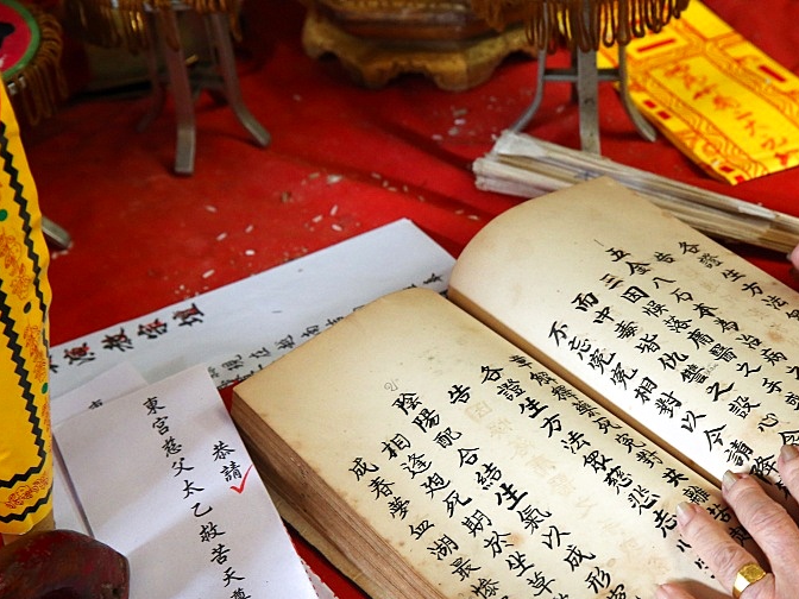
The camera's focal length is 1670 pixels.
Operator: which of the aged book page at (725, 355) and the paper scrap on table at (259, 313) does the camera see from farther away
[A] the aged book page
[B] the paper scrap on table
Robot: [B]
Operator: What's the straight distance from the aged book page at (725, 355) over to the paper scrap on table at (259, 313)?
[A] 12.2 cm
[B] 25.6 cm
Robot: [B]
